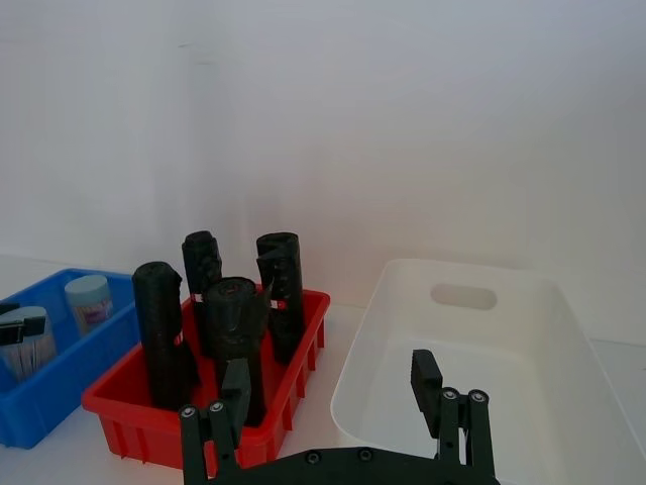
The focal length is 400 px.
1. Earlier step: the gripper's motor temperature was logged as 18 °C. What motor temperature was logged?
The logged motor temperature was 18 °C.
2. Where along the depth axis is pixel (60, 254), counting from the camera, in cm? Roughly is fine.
approximately 76 centimeters
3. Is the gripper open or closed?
Open
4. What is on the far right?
A white plastic bin
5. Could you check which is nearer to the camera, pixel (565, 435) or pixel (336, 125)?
pixel (565, 435)
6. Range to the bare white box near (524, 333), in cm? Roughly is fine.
approximately 49 centimeters
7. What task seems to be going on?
The robot seems to be moving or sorting items between the bins.
